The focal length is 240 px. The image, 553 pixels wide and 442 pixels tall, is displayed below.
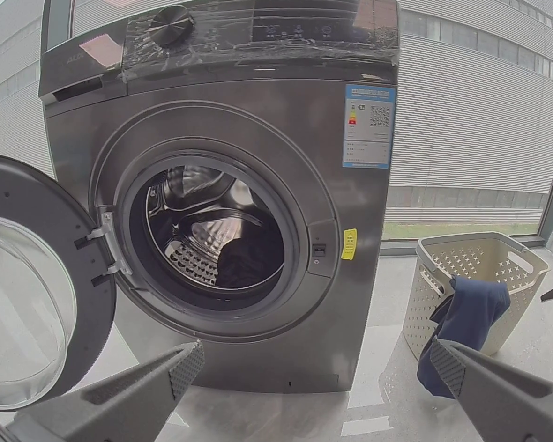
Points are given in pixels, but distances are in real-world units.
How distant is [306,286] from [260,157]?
22.9 centimetres

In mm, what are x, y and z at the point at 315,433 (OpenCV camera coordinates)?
(76, 518, 465)

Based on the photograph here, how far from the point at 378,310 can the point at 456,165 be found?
0.845 m

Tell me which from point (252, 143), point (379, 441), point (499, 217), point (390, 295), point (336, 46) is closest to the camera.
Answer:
point (336, 46)

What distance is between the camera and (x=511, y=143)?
92.6 centimetres

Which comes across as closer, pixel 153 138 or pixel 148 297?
pixel 153 138

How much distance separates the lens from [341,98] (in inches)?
10.97

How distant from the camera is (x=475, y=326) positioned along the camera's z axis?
37.9cm

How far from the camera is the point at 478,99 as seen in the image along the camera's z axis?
2.866 ft

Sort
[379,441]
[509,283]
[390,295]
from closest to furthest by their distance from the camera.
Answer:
[379,441] < [509,283] < [390,295]

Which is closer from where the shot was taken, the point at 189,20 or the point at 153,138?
the point at 189,20

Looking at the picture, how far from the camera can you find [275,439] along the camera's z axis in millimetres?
462

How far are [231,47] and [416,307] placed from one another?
74.3 cm

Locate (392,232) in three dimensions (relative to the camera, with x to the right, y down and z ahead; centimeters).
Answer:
(60.8, 5.9, 119.2)

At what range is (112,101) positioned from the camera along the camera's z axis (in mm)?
310

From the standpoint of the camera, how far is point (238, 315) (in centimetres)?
45.5

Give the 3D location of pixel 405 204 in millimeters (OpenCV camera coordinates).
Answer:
(653, -87, 1129)

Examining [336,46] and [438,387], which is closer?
[336,46]

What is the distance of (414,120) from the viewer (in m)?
0.964

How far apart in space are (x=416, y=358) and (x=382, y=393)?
16.7 centimetres

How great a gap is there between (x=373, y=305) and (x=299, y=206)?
69.2 cm

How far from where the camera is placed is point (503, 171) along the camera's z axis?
99.1cm

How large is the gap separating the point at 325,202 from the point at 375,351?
1.950 feet
